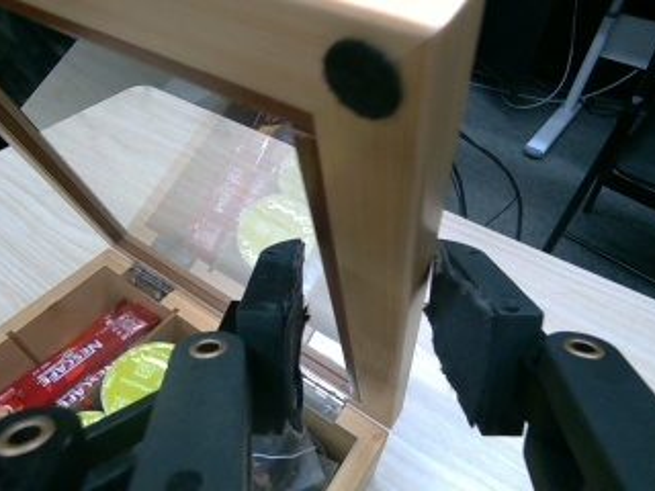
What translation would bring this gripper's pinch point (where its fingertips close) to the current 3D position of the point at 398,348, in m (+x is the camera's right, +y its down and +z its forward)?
(0.009, 0.020, 0.001)

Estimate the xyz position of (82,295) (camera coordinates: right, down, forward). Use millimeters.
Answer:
(-166, 34, 301)

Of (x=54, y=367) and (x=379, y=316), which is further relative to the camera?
(x=54, y=367)

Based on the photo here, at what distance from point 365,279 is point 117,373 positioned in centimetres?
21.6

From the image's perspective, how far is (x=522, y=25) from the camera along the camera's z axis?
5.051ft

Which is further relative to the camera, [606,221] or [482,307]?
[606,221]

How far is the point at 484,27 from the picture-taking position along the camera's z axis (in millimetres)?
1743

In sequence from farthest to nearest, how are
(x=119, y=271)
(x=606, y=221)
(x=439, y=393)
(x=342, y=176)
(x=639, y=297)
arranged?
(x=606, y=221) > (x=639, y=297) > (x=439, y=393) > (x=119, y=271) > (x=342, y=176)

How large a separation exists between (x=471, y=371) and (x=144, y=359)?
22.7 cm

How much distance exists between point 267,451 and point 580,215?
4.781 ft

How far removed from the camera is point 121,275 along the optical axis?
30.3 cm

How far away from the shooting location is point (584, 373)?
2.39 inches

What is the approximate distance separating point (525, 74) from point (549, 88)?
1.086 feet

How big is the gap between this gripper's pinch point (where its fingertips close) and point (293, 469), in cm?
16.6

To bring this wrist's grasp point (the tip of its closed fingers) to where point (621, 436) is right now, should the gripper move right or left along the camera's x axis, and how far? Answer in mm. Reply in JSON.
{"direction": "right", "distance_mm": 25}

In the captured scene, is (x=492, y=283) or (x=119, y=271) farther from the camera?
(x=119, y=271)

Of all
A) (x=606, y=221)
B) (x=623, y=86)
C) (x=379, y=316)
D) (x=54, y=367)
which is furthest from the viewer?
(x=623, y=86)

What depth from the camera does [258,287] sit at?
0.078 metres

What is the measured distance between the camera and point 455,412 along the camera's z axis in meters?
0.321

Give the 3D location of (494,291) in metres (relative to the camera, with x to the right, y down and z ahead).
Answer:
(0.029, 0.008, 0.078)

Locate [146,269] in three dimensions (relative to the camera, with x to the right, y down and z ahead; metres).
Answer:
(-0.123, 0.016, 0.303)

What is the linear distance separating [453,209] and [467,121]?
531mm

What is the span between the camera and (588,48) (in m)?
1.690

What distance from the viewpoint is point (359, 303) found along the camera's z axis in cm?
9.7

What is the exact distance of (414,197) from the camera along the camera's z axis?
0.208ft

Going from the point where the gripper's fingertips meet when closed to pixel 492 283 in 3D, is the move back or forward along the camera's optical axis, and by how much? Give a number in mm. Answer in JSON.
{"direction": "back", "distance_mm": 31}

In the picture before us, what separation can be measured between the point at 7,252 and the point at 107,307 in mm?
167
